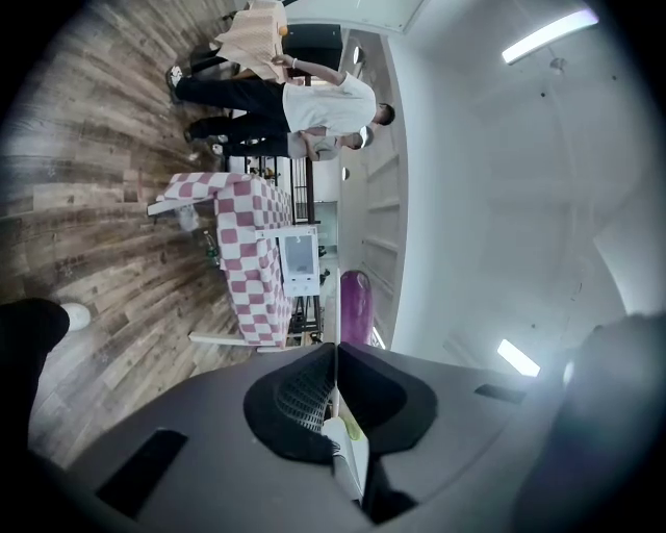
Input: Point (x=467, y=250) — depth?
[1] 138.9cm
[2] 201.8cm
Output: [2] 201.8cm
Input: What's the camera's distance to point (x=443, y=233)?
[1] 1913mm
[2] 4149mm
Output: [1] 1913mm
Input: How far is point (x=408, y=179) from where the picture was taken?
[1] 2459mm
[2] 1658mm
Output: [2] 1658mm
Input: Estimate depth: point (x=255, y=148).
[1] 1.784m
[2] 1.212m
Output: [2] 1.212m
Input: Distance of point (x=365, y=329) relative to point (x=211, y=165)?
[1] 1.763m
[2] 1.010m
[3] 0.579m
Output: [1] 1.763m
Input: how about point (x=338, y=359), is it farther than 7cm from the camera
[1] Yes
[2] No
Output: [1] Yes
